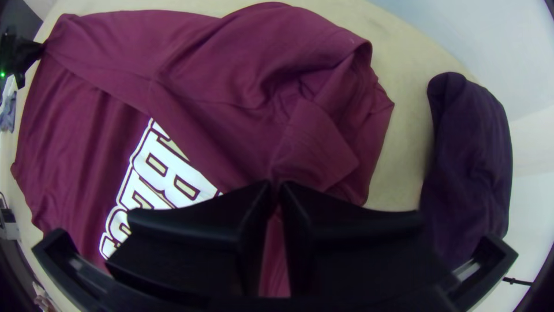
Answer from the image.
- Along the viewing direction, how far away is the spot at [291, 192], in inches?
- Looks like 3.0 in.
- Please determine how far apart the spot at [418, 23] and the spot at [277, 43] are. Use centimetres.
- My estimate is 23.0 cm.
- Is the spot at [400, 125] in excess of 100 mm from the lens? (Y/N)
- Y
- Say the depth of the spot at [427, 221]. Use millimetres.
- Depth: 132 mm.
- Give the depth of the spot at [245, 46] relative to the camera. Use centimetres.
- Roughly 13.5 cm from the viewpoint.
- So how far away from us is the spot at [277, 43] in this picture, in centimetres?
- Close to 12.7 cm.
